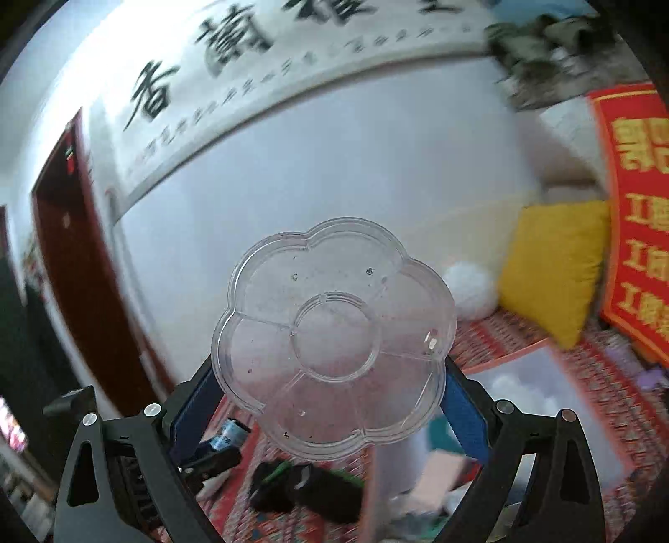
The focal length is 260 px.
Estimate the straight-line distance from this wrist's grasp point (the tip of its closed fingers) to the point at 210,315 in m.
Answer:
0.865

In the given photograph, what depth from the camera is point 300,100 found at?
631 millimetres

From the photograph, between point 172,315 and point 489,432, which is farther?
point 172,315

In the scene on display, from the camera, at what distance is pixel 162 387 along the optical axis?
0.917 meters

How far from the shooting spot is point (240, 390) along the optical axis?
0.093 m

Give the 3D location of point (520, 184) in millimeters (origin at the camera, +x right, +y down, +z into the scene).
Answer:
(644, -338, 643)

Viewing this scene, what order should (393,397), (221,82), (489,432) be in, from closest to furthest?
1. (489,432)
2. (393,397)
3. (221,82)

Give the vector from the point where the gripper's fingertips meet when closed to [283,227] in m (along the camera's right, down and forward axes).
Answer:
(-0.137, -0.207, 0.627)

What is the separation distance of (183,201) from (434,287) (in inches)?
35.18

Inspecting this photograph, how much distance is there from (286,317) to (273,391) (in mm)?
30

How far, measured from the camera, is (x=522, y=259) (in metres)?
0.574

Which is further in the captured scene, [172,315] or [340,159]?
[172,315]

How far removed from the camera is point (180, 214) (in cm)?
76.4

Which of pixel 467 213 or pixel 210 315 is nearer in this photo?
pixel 467 213

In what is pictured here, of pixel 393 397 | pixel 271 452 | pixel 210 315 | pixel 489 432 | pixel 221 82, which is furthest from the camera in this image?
pixel 210 315

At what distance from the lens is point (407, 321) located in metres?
0.098

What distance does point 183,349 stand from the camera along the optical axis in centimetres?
93.3

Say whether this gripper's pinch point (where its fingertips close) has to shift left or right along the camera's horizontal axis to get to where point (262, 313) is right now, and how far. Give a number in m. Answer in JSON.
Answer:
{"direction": "left", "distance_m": 0.027}

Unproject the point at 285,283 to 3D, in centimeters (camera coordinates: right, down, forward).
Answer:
(-1.7, 0.0, 10.0)

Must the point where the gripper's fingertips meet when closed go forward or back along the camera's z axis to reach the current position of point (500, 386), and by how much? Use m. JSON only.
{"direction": "forward", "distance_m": 0.189}

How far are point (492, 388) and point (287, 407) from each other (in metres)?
0.376

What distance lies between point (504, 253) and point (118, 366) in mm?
2096

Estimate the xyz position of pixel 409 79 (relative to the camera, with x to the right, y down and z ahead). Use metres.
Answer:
(0.251, -0.638, 0.581)

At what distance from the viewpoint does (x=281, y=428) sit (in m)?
0.092

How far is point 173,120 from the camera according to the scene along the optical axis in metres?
0.654

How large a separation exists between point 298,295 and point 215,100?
89.2cm

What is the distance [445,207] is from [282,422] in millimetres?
765
